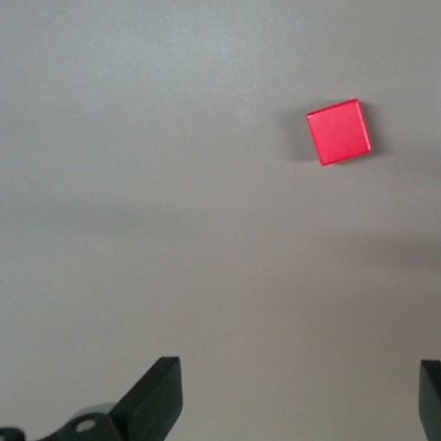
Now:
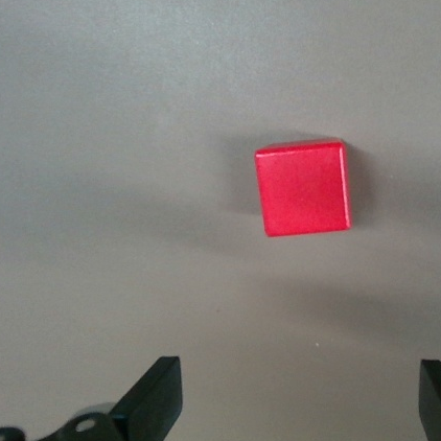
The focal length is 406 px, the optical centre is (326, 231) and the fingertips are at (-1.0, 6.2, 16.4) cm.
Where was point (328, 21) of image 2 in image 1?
[334, 26]
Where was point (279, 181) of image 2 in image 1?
[323, 129]
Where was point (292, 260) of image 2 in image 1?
[338, 185]
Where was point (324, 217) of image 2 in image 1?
[354, 147]
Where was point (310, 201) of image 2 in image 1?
[344, 138]
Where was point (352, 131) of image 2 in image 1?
[362, 92]
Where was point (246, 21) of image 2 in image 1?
[283, 37]
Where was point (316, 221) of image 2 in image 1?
[349, 149]
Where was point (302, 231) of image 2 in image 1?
[342, 158]
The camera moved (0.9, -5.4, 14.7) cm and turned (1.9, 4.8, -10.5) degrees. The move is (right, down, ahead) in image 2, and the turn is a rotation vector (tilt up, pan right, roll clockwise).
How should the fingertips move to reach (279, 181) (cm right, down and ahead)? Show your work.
Same point in image 1: (323, 129)
Lens distortion: small
Without the rotation = (323, 129) rotated by (-1.9, -4.8, 10.5) degrees = (307, 141)
Shift in y = 141 - 181 = -40 px
Pixels from centre = 141 - 231 = -90 px
Depth = (focal length * move down - pixels from centre * move ahead) / shift = (406 * (-5.4) - (-90) * 14.7) / (-40) = (-2192.4 - (-1323)) / (-40) = -869.4 / (-40) = 21.7 cm
Right of the camera = (x - centre x) * depth / focal length = (279 - 326) * 21.7 / 406 = -2.5 cm
Down from the camera = (y - centre y) * depth / focal length = (181 - 231) * 21.7 / 406 = -2.7 cm
From the fingertips = (right, down, depth) - fingertips = (-2.5, -2.7, 21.7) - (-1.0, 6.2, 16.4) = (-1.5, -8.9, 5.3) cm
If I closed now, would that point be between the fingertips? no
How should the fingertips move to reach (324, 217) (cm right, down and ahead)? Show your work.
Same point in image 1: (354, 147)
Lens distortion: small
Without the rotation = (354, 147) rotated by (-1.9, -4.8, 10.5) degrees = (334, 165)
Shift in y = 165 - 217 = -52 px
Pixels from centre = 165 - 231 = -66 px
Depth = (focal length * move down - pixels from centre * move ahead) / shift = (406 * (-5.4) - (-66) * 14.7) / (-52) = (-2192.4 - (-970.2)) / (-52) = -1222.2 / (-52) = 23.5 cm
Right of the camera = (x - centre x) * depth / focal length = (324 - 326) * 23.5 / 406 = -0.1 cm
Down from the camera = (y - centre y) * depth / focal length = (217 - 231) * 23.5 / 406 = -0.8 cm
From the fingertips = (right, down, depth) - fingertips = (-0.1, -0.8, 23.5) - (-1.0, 6.2, 16.4) = (0.9, -7.0, 7.1) cm
If I closed now, would that point be between the fingertips? no
